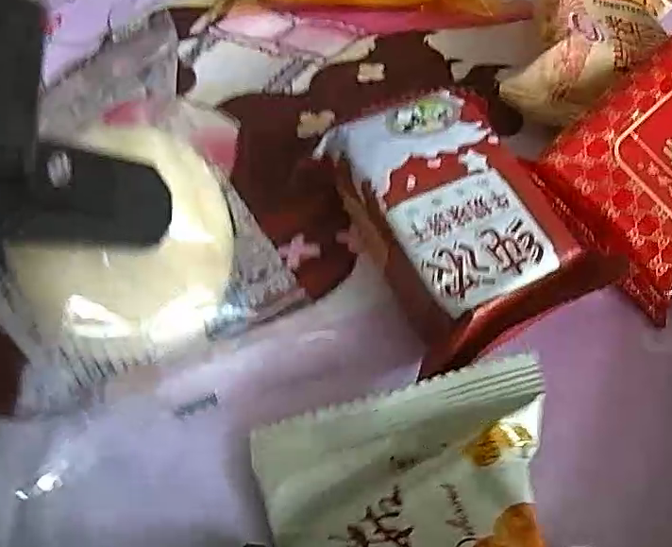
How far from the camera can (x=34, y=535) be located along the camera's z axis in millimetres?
123

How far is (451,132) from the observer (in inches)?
5.82

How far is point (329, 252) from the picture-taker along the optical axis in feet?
0.53

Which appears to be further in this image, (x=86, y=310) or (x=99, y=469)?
(x=99, y=469)

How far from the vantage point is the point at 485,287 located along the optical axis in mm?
126

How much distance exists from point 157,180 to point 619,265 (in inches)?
4.07

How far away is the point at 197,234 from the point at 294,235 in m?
0.04

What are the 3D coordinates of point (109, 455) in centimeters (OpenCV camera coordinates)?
(-5.8, 4.3, 13.3)

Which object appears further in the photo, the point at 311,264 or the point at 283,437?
the point at 311,264

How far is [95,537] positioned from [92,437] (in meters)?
0.03

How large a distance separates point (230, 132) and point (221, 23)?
69 millimetres

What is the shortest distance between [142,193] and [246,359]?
0.178 ft

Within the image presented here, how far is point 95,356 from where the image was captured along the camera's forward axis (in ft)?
0.38

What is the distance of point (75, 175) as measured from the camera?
0.298 feet

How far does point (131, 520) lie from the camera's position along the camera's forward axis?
4.89 inches

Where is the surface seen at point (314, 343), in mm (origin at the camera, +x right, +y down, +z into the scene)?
(-5, 17, 145)

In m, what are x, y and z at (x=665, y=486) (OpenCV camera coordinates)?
(0.079, 0.048, 0.116)

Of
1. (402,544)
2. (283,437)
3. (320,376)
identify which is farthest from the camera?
(320,376)

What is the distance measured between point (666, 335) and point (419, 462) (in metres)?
0.08

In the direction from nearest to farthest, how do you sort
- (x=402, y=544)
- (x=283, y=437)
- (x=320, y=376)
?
(x=402, y=544) → (x=283, y=437) → (x=320, y=376)

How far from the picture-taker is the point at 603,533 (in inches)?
4.41

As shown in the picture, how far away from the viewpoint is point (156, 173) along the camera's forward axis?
11.4 cm

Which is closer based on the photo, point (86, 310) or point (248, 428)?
point (86, 310)
